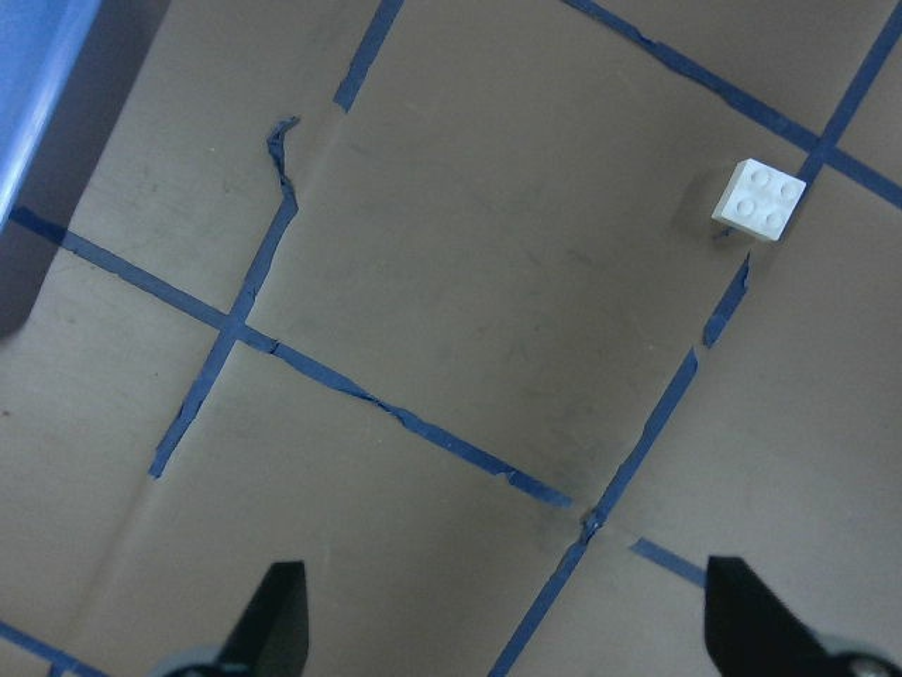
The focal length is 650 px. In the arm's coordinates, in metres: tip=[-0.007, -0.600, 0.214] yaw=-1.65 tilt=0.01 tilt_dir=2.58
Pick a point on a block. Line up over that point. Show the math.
Block: pixel (758, 198)
Going straight down, the gripper lands at: (479, 401)
Offset right in the image ≈ 0.143 m
Offset up in the image ≈ 0.109 m
Image right, in the arm's axes = (cos(yaw), sin(yaw)) = (cos(-1.65), sin(-1.65)) = (-0.079, -0.997)
Image up, in the arm's axes = (-sin(yaw), cos(yaw)) = (0.997, -0.079)
Move = offset right · image right + offset up · image up = 0.143 · (-0.079, -0.997) + 0.109 · (0.997, -0.079) = (0.097, -0.151) m
Goal = tip + move = (-0.007, -0.600) + (0.097, -0.151) = (0.090, -0.751) m
Distance to move = √(0.097² + (-0.151)²) = 0.179 m
Lined up before the move (within 0.02 m)? 0.179 ≥ 0.02, so no
